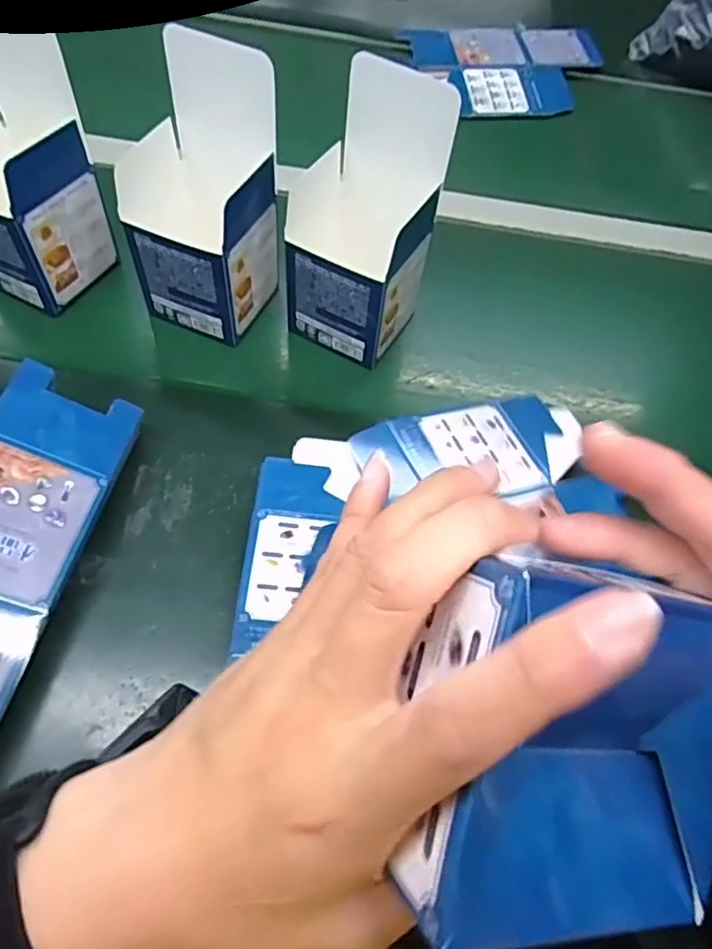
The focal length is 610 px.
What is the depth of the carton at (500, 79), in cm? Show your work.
Opposite edges: (410, 64), (602, 64)
True size ≈ 22.1 cm
Size in the image = 602 - 410 = 192 px
Depth = focal length * true size / size in the image = 610 * 22.1 / 192 = 70.2 cm
